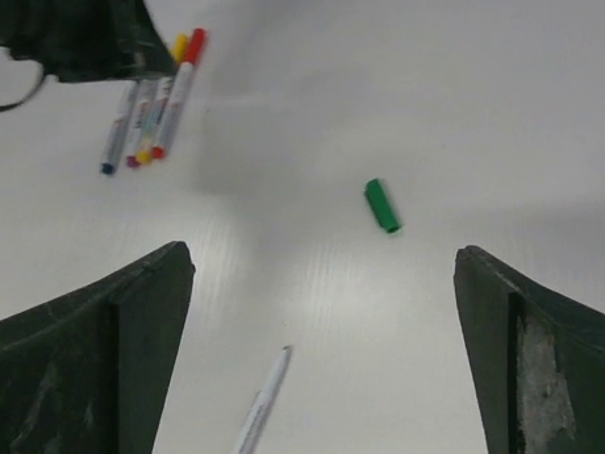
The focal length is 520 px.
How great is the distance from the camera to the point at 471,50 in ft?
1.33

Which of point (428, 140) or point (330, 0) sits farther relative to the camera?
point (330, 0)

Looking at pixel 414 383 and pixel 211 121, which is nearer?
pixel 414 383

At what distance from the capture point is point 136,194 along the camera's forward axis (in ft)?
1.50

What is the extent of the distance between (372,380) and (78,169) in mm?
333

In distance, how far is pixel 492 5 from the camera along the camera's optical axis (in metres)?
0.42

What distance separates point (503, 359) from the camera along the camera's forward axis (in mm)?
106

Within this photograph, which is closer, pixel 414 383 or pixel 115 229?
pixel 414 383

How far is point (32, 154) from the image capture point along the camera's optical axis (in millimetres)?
518

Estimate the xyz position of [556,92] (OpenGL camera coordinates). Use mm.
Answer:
(190, 100, -367)

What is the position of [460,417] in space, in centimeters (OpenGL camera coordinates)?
(9.4, -11.3, -30.8)

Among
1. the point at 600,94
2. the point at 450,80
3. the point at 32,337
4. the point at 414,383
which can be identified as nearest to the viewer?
the point at 32,337

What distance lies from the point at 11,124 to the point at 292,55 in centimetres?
30.6

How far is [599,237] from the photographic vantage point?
0.32m

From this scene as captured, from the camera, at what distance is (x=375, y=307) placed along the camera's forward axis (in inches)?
13.78

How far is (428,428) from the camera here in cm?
31.1

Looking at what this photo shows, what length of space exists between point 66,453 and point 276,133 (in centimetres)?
36.6

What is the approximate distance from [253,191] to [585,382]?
0.36 metres

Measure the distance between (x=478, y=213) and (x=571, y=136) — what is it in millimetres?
89

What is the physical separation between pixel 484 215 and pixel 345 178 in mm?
108

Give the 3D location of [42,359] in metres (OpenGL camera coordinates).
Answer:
(-0.038, -0.019, -0.079)

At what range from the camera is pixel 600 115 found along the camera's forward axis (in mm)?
350

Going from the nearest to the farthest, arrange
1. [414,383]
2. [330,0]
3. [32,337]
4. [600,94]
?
[32,337] → [414,383] → [600,94] → [330,0]
